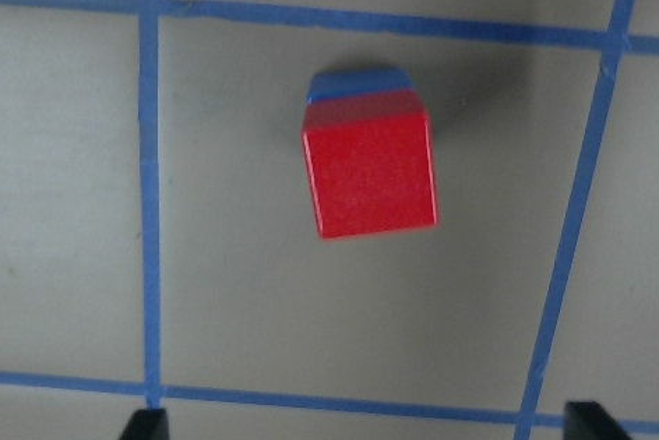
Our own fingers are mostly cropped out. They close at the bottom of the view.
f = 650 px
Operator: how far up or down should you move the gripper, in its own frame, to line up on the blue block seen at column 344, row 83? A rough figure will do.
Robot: 9 centimeters up.
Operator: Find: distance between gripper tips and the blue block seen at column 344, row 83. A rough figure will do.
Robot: 19 centimeters.
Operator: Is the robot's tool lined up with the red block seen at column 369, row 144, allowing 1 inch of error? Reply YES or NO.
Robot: NO.
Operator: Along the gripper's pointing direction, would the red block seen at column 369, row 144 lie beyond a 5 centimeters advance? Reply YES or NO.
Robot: YES.
